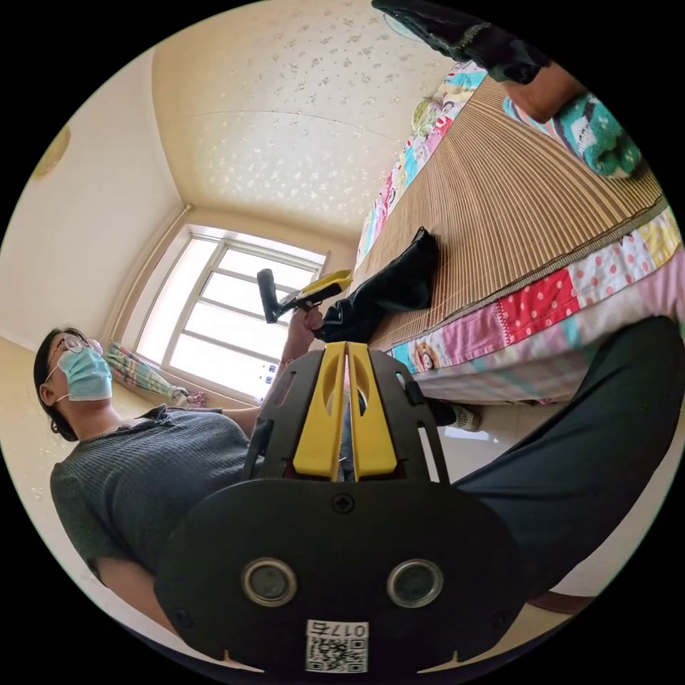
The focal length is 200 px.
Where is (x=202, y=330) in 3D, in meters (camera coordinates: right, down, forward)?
(-1.330, -0.187, 1.638)

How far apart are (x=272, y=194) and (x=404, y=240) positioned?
1644mm

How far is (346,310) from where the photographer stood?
545 mm

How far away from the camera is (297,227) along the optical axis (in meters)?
1.839

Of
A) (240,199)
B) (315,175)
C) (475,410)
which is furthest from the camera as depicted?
(240,199)

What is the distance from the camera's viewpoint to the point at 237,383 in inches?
63.48

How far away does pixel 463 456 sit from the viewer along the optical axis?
66.6cm

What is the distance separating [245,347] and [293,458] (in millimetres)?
1845

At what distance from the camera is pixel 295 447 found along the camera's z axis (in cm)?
6.5

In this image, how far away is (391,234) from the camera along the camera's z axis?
71.7cm

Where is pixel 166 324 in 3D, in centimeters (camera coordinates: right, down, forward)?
(-178.5, -25.7, 157.0)

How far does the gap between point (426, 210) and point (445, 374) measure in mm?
455

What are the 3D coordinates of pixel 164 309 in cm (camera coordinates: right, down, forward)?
(-187.3, -42.5, 159.7)

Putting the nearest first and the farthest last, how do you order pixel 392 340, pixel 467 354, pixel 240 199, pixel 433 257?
pixel 467 354
pixel 433 257
pixel 392 340
pixel 240 199

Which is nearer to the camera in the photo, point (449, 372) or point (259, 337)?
point (449, 372)

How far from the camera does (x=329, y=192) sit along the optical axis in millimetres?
1365

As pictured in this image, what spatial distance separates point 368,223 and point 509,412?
148.6 centimetres

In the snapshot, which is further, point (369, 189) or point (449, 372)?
point (369, 189)

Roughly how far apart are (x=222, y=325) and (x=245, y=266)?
682 mm

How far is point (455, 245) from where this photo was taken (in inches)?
11.14

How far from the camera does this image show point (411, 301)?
1.242 feet

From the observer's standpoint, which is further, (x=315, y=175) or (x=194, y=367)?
(x=194, y=367)

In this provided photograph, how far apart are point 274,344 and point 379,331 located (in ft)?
4.627
